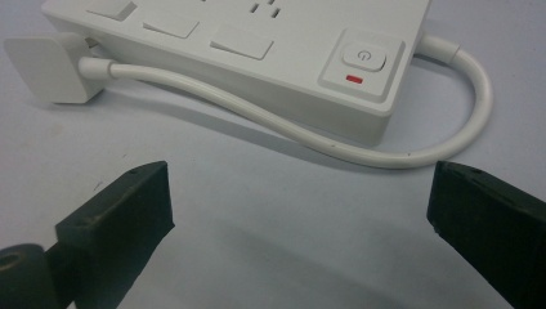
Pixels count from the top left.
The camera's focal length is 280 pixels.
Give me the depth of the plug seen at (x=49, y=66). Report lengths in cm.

14.3cm.

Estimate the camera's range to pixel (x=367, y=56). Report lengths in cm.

12.2cm.

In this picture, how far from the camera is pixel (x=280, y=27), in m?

0.139m.

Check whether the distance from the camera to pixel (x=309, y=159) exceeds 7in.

No.

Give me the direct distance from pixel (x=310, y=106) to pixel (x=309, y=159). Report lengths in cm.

2.5cm.

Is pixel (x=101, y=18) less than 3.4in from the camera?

No.

